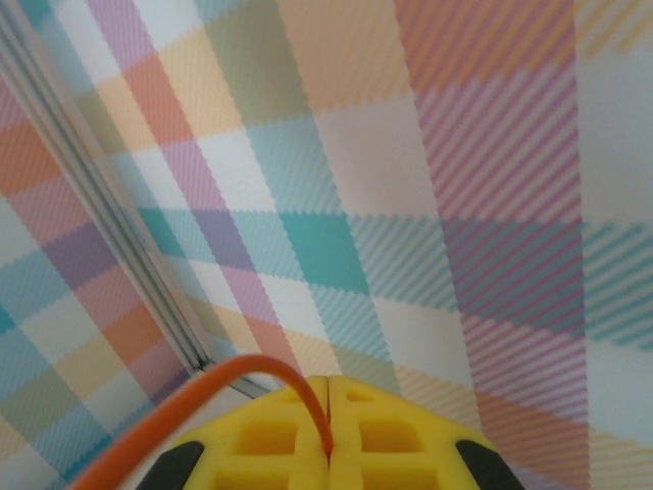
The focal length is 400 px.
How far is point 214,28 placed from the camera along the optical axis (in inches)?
12.71

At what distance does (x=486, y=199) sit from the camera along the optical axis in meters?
0.254

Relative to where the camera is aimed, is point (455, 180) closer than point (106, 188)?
Yes

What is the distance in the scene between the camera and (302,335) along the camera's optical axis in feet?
1.678

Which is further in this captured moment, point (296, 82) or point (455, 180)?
point (296, 82)

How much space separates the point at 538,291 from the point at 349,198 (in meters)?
0.154

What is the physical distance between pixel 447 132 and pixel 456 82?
30 mm

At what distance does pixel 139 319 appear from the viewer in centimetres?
75.3

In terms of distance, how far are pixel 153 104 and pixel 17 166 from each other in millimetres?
314

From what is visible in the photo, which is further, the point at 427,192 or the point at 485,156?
the point at 427,192

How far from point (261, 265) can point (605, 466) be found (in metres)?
0.371

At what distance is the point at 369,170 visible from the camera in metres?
0.301

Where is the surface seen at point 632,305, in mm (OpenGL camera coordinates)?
(181, -35, -232)

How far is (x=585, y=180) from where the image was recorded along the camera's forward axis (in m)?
0.212

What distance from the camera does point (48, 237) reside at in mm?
633

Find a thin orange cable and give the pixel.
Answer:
[193,398]

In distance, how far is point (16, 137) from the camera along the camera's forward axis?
0.593 meters

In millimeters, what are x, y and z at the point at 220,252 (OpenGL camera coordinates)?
(-134, -8, -533)
